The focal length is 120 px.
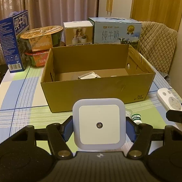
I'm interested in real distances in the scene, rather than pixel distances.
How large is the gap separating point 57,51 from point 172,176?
489 millimetres

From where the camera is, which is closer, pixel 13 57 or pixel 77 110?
pixel 77 110

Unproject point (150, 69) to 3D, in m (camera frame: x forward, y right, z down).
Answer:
(0.357, 0.191, -0.070)

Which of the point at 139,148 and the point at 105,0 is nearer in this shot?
the point at 139,148

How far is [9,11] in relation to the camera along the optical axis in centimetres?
98.3

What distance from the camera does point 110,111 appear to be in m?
0.137

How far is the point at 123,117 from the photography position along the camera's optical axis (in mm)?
135

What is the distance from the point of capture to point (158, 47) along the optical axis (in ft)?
2.511

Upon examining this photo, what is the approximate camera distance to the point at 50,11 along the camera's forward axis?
118.6 centimetres

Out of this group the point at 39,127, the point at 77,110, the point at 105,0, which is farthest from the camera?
the point at 105,0

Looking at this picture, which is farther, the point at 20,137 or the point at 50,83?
the point at 50,83

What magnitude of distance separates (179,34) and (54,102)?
3.536ft

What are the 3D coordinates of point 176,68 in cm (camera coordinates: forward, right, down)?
(87.5, 76.4, -19.7)

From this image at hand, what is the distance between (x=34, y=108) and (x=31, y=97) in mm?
58

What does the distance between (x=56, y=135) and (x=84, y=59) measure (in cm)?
44.7

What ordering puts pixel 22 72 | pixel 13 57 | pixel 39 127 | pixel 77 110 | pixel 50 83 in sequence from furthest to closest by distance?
pixel 22 72 → pixel 13 57 → pixel 39 127 → pixel 50 83 → pixel 77 110

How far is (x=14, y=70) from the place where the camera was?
52.9 cm

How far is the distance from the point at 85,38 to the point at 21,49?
0.322m

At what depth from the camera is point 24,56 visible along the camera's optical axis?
544 mm

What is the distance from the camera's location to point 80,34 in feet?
1.709

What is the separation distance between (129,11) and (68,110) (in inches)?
28.12

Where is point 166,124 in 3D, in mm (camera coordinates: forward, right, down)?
(343, 255, 116)

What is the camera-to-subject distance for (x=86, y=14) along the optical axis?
1.314 metres
